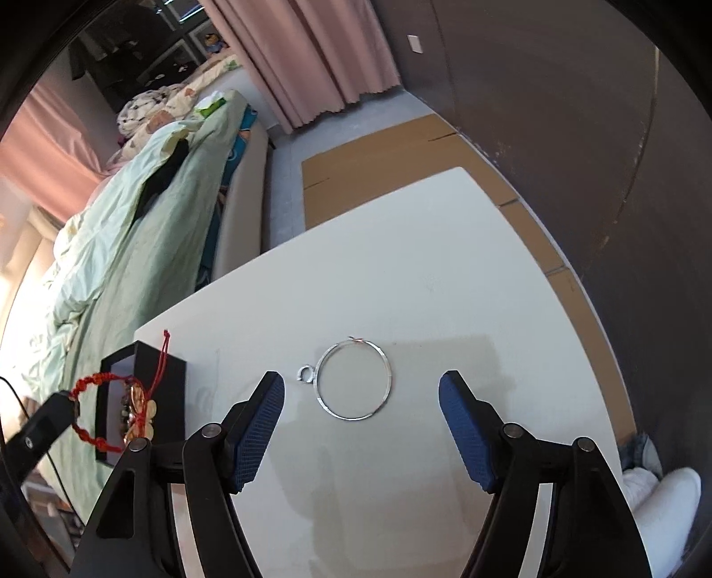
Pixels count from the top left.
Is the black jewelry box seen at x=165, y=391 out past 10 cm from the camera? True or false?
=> true
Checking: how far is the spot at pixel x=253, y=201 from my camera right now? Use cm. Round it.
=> Depth: 85 cm.
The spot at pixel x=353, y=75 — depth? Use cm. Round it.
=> Roughly 107 cm.
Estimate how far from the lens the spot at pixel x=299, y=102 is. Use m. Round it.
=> About 1.14 m.
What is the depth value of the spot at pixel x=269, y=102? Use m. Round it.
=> Estimated at 1.09 m.
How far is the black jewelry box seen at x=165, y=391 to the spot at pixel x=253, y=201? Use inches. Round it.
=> Looks like 32 in.
